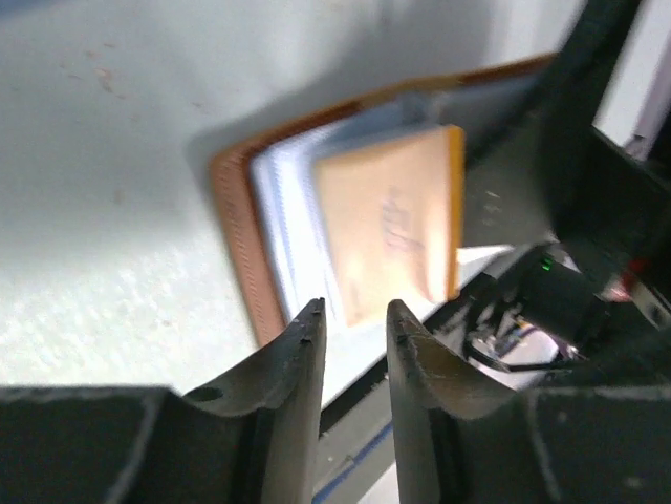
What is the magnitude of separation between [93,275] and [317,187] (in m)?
0.071

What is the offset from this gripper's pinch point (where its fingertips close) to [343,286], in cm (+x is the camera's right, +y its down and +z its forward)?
(-0.4, -0.6, 3.2)

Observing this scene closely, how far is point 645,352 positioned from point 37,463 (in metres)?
0.102

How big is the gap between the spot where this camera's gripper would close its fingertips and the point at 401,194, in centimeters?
4.6

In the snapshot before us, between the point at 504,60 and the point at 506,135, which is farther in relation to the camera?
the point at 504,60

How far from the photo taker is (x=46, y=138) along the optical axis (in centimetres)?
10.2

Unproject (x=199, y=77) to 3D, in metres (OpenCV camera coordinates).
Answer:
(-0.036, -0.046, 0.121)

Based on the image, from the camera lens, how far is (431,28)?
180 mm

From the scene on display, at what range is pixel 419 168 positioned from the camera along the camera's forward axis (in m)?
0.160

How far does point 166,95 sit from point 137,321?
0.067m

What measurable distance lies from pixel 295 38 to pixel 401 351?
0.098 meters

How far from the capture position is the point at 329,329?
21.6 centimetres

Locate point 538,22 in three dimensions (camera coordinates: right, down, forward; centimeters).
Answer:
(11.2, -12.7, 24.2)

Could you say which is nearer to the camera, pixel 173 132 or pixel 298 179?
pixel 173 132

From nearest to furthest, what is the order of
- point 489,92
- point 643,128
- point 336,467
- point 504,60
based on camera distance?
point 489,92 < point 504,60 < point 336,467 < point 643,128

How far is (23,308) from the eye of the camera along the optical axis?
114 millimetres

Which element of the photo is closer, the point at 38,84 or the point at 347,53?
the point at 38,84

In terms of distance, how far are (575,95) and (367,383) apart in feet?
0.638

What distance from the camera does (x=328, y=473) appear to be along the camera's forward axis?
0.924 feet

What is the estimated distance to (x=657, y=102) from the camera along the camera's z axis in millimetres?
533

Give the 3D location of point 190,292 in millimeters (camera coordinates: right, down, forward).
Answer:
(-47, 13, 148)

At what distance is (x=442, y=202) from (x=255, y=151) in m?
0.074

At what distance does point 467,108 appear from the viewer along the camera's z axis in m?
0.168

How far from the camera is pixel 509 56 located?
0.764ft

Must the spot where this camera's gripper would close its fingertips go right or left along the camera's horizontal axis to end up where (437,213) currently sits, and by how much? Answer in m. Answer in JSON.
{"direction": "right", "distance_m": 0.033}

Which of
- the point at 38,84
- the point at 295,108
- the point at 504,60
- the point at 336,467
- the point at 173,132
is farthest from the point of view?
the point at 336,467

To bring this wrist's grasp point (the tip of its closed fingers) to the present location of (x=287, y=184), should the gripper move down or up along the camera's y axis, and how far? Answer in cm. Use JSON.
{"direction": "up", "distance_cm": 4.1}
